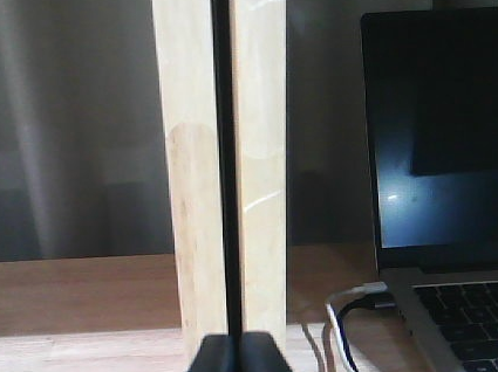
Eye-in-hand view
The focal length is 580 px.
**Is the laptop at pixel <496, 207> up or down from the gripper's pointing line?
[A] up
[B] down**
B

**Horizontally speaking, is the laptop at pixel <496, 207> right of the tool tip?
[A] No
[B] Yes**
B

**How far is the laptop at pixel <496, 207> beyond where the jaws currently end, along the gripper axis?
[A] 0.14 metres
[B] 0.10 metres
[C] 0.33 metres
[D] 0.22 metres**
C

